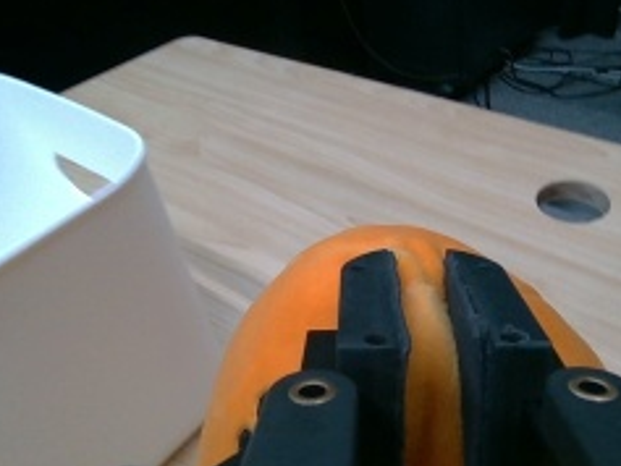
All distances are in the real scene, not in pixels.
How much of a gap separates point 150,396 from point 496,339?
0.673 ft

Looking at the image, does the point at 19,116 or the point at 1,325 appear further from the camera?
the point at 19,116

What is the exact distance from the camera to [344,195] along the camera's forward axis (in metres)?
0.435

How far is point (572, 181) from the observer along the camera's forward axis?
404 millimetres

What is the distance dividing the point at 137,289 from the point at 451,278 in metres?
0.154

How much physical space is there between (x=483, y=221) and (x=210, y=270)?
0.189m

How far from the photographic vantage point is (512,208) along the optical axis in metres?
0.392

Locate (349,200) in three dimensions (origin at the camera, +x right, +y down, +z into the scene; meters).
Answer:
(0.031, -0.024, 0.428)

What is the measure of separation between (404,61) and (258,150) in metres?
1.402

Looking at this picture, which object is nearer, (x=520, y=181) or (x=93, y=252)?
(x=93, y=252)

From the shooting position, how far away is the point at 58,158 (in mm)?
312

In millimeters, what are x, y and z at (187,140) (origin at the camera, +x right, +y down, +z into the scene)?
(-111, -85, 540)

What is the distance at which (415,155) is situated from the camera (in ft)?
1.517

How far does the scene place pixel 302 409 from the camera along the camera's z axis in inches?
2.53

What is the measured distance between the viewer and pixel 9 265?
0.596ft

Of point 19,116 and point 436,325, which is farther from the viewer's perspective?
point 19,116

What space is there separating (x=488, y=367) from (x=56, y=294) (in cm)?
16.4

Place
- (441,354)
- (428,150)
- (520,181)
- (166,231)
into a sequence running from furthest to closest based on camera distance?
(428,150) → (520,181) → (166,231) → (441,354)

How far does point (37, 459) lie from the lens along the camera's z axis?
0.218 metres

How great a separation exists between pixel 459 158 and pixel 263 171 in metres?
0.160

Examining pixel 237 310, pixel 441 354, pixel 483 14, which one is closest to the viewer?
pixel 441 354

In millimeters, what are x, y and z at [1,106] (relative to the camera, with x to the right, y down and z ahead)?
(-157, -65, 311)

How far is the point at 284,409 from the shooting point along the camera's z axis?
6.4cm
